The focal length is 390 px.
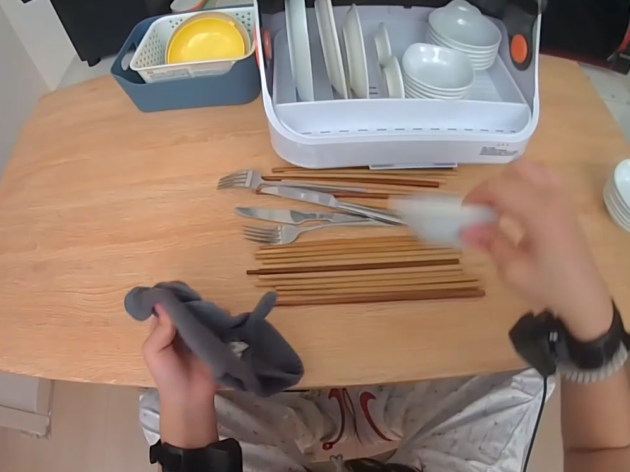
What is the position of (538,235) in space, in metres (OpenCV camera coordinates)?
(0.142, -0.002, 0.218)

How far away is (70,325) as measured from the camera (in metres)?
0.417

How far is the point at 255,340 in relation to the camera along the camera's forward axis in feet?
1.174

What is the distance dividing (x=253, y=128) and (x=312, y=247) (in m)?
0.227

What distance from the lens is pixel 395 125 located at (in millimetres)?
503

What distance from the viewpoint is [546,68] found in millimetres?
609

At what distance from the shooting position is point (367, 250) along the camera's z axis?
1.479 ft

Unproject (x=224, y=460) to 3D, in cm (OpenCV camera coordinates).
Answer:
(-8.3, 20.8, 31.1)

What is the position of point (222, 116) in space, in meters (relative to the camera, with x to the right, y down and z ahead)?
(-0.145, -0.192, 0.589)

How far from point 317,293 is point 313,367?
8.2cm

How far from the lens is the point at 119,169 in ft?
1.785

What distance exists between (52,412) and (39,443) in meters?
0.158

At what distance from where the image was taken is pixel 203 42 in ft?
1.884

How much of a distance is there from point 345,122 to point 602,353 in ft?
1.343

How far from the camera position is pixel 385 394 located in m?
0.838

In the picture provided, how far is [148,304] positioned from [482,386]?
20.96 inches

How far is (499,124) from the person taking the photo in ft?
1.654
